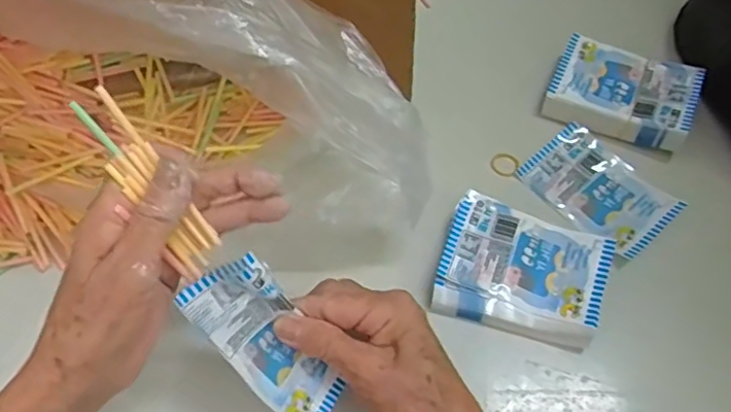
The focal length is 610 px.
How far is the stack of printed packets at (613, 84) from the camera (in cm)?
47.9
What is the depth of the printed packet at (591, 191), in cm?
45.0
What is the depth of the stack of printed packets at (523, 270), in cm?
41.3
